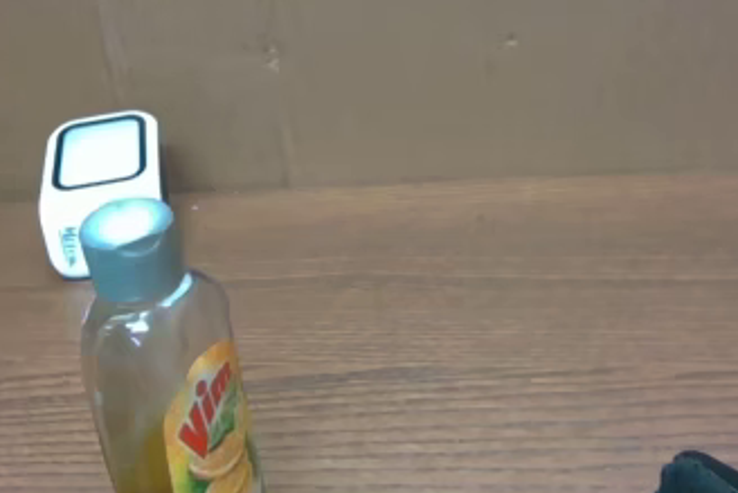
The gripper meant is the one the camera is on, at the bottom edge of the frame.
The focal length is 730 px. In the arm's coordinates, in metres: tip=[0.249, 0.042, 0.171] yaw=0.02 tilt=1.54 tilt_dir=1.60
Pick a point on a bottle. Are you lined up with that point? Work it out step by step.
Bottle: pixel (158, 343)
Going straight down, the gripper lands: below the picture
Error right in the picture: about -0.058 m
Error up in the picture: about 0.126 m
Picture right, in the arm's axes = (cos(yaw), sin(yaw)) = (cos(0.02), sin(0.02)) = (1.000, 0.020)
Picture up, in the arm's axes = (-sin(yaw), cos(yaw)) = (-0.020, 1.000)
Move = error right * picture right + error up * picture up = -0.058 * (1.000, 0.020) + 0.126 * (-0.020, 1.000) = (-0.061, 0.125) m
Goal = tip + move = (0.249, 0.042) + (-0.061, 0.125) = (0.188, 0.167) m
Length of the move = sqrt((-0.061)^2 + 0.125^2) = 0.139 m
Lined up (within 0.02 m)? 0.139 >= 0.02, so no
